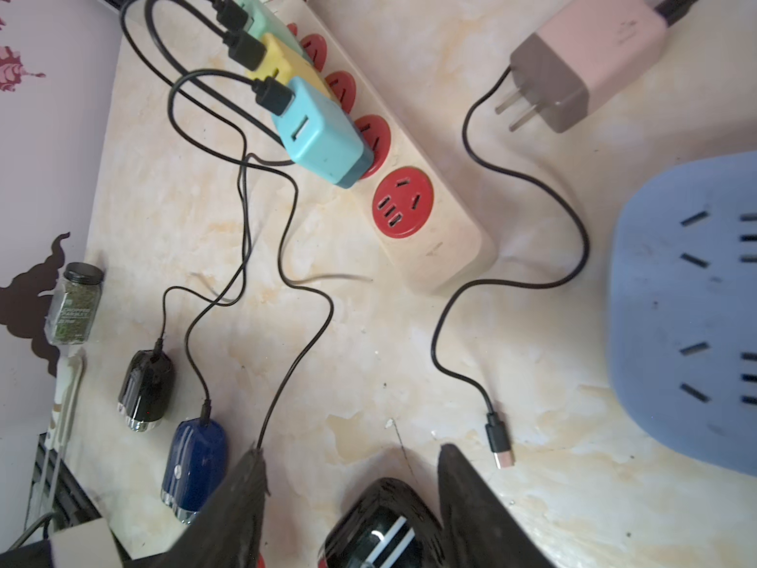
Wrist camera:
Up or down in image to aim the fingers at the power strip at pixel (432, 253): Up.
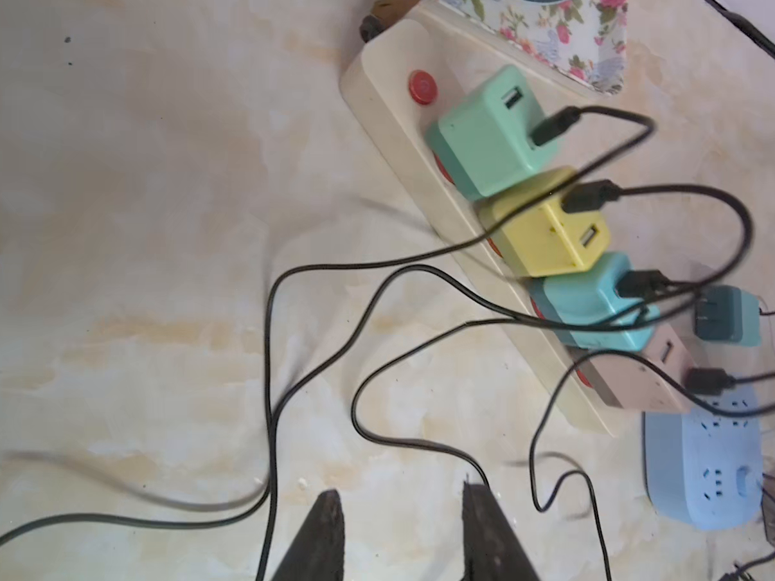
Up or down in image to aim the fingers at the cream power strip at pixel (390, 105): Up.
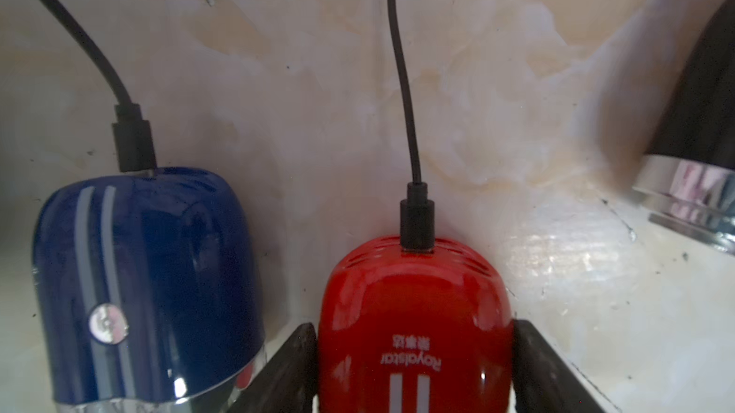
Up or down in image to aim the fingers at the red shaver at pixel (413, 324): Up.
